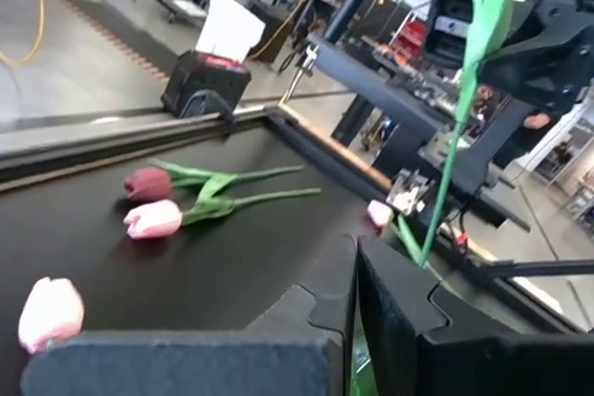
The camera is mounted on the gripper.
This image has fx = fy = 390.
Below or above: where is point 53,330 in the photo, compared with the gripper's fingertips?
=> Below.
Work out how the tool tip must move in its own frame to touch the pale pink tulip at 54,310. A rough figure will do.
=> Left by 0.17 metres, down by 0.10 metres, forward by 0.10 metres.
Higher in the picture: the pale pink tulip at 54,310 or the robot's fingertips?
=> The robot's fingertips.
